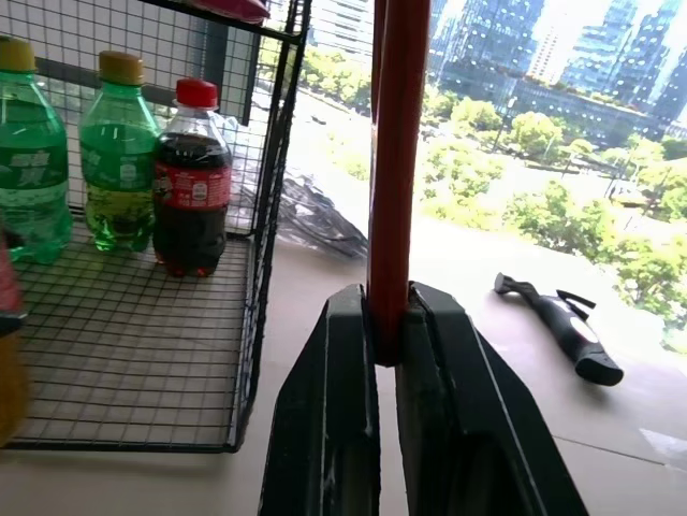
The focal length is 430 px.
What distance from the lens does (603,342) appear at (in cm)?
45.9

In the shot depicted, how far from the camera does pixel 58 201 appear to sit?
0.31 m

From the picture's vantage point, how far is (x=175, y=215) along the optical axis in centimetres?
33.0

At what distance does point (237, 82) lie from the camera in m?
0.71

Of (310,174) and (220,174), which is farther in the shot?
(310,174)

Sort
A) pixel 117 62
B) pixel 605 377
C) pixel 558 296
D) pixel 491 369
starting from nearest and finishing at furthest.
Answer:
pixel 491 369, pixel 117 62, pixel 605 377, pixel 558 296

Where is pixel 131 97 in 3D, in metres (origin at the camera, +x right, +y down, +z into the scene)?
(-0.153, -0.119, 0.311)

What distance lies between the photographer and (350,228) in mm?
489

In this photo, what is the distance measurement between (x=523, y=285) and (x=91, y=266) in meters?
0.46

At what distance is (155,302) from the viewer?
327 mm

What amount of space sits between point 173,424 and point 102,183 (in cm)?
19.6

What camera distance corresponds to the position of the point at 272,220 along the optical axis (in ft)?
0.65

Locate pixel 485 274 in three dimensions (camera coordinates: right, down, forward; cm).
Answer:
(18.6, 2.1, 53.6)

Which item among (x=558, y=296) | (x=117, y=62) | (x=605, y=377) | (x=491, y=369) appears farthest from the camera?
(x=558, y=296)

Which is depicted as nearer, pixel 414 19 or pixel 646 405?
pixel 414 19

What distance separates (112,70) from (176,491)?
10.91 inches

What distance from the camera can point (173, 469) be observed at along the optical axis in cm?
21.4

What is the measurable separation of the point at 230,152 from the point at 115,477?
0.768 feet

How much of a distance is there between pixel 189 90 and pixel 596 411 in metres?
0.41

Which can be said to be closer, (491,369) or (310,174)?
(491,369)

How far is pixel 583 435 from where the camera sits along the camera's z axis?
32.3cm

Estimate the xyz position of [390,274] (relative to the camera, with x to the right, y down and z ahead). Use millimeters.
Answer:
(9, 3, 78)

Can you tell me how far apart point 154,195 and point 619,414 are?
424 millimetres
